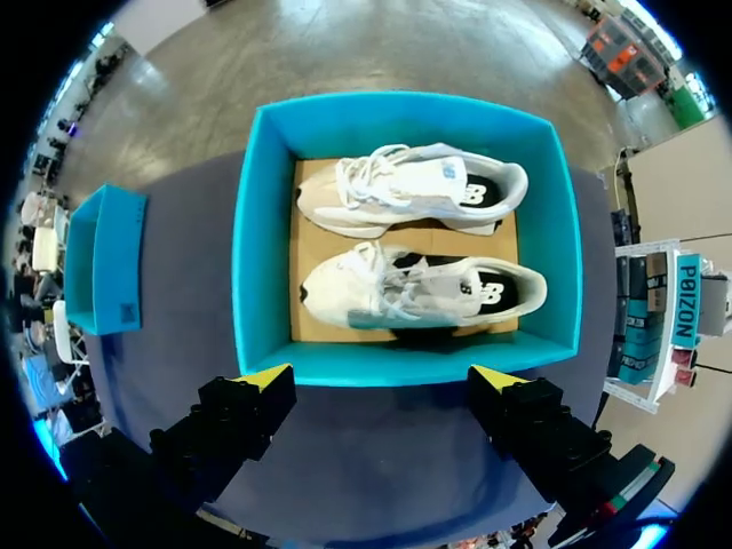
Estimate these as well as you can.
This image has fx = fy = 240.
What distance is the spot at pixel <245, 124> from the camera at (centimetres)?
101.2 centimetres.
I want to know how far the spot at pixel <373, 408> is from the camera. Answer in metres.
0.340 metres.
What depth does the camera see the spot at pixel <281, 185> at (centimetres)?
29.1 centimetres.
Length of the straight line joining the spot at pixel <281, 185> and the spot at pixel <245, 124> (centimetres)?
125.4 centimetres.
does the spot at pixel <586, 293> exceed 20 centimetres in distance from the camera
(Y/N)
Y.
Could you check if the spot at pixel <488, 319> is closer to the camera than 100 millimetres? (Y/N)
N.
